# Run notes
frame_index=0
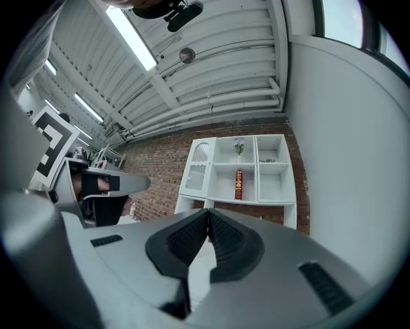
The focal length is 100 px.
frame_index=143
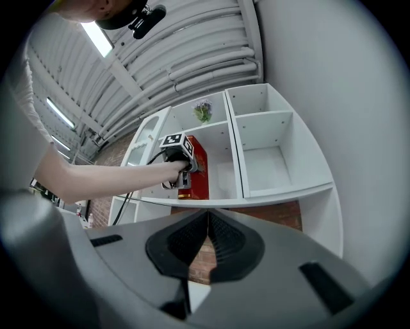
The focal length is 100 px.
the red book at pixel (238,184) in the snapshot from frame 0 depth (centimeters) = 81.6
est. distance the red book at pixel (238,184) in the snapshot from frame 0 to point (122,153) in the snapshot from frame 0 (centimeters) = 409.3
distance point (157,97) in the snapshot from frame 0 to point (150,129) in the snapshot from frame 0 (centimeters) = 75.6
